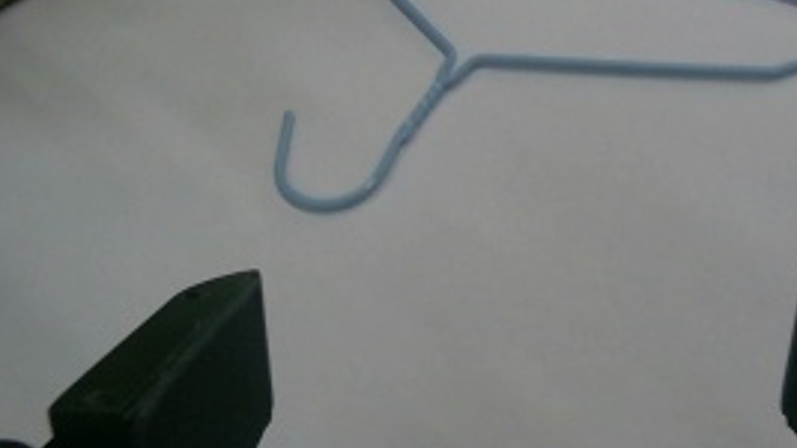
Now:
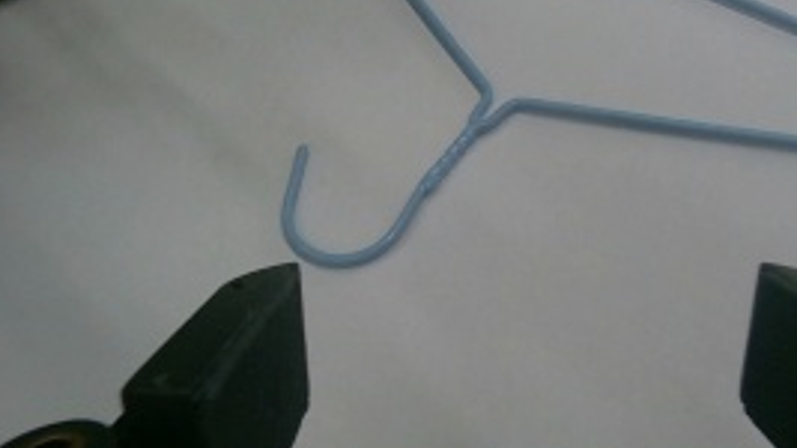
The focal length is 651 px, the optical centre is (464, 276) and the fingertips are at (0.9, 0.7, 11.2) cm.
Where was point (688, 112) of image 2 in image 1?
[629, 54]
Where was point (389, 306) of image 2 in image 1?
[376, 240]
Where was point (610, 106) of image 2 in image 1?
[561, 55]
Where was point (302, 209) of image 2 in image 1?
[292, 163]
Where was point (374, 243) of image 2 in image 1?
[359, 187]
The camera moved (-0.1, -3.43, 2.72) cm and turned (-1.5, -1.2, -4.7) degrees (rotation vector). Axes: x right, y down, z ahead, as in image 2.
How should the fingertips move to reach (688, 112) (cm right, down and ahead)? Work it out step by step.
Match in image 1: (629, 54)
Lens distortion: small
Without the rotation = (629, 54) rotated by (1.5, 1.2, 4.7) degrees = (664, 49)
Disparity in y = 49 − 112 = -63 px
Pixels from centre = 49 − 276 = -227 px
Depth = (focal length × move down − pixels from centre × move ahead) ÷ disparity = (651 × (-3.43) − (-227) × 2.72) ÷ (-63) = (-2232.93 − (-617.44)) ÷ (-63) = -1615.49 ÷ (-63) = 25.6 cm
Right of the camera = (x − centre x) × depth ÷ focal length = (688 − 464) × 25.6 ÷ 651 = 8.8 cm
Down from the camera = (y − centre y) × depth ÷ focal length = (112 − 276) × 25.6 ÷ 651 = -6.4 cm
Offset = (right, down, depth) − fingertips = (8.8, -6.4, 25.6) − (0.9, 0.7, 11.2) = (7.9, -7.1, 14.4) cm
Is that point where the fingertips would close? no
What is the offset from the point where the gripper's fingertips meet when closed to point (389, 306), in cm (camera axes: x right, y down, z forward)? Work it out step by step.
Match in image 1: (376, 240)
Lens distortion: small
Without the rotation = (376, 240) rotated by (1.5, 1.2, 4.7) degrees = (394, 216)
Disparity in y = 216 − 306 = -90 px
Pixels from centre = 216 − 276 = -60 px
Depth = (focal length × move down − pixels from centre × move ahead) ÷ disparity = (651 × (-3.43) − (-60) × 2.72) ÷ (-90) = (-2232.93 − (-163.2)) ÷ (-90) = -2069.73 ÷ (-90) = 23.0 cm
Right of the camera = (x − centre x) × depth ÷ focal length = (389 − 464) × 23.0 ÷ 651 = -2.6 cm
Down from the camera = (y − centre y) × depth ÷ focal length = (306 − 276) × 23.0 ÷ 651 = 1.1 cm
Offset = (right, down, depth) − fingertips = (-2.6, 1.1, 23.0) − (0.9, 0.7, 11.2) = (-3.5, 0.4, 11.8) cm
Is that point where the fingertips would close? no
